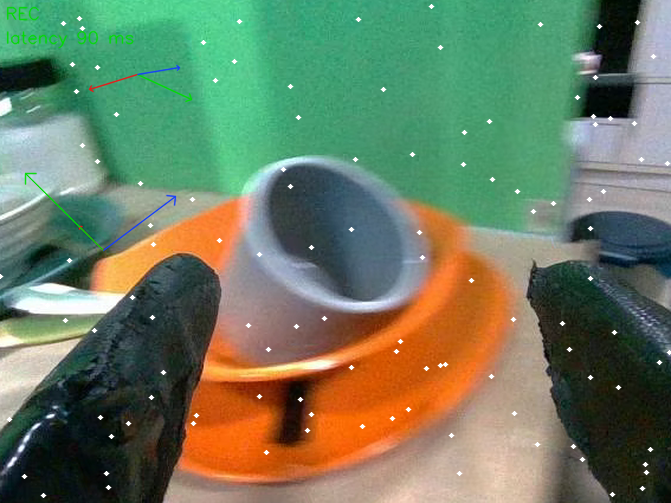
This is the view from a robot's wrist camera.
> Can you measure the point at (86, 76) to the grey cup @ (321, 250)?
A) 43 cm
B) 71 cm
A)
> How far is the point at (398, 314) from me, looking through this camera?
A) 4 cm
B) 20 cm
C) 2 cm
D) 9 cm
B)
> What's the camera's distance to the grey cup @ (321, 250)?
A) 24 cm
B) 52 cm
A)
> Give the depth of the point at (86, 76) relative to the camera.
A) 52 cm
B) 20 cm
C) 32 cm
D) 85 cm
A)
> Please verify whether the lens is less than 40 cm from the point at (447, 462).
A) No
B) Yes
B)
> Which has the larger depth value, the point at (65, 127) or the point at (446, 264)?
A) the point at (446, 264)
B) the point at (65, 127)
B)
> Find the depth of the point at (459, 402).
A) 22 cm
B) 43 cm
A)
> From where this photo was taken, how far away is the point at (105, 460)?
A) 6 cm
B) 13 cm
A)
